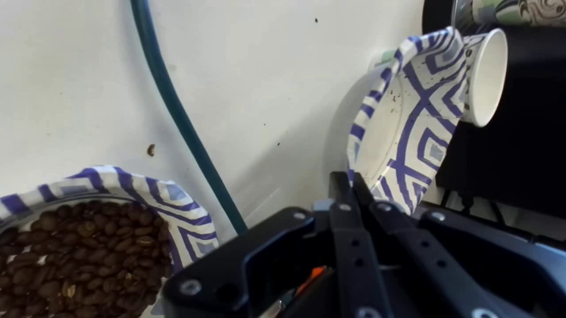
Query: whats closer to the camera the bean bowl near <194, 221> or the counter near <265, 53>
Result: the bean bowl
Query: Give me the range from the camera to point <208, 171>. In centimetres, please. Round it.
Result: 21cm
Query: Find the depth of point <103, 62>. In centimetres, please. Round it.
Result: 18cm
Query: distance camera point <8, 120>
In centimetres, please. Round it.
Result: 15cm
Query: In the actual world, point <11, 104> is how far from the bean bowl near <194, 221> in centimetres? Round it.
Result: 11cm
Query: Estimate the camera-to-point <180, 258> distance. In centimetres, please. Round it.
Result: 21cm
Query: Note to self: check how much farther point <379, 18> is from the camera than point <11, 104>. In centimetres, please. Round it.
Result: 19cm
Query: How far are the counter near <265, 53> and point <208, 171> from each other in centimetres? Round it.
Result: 11cm
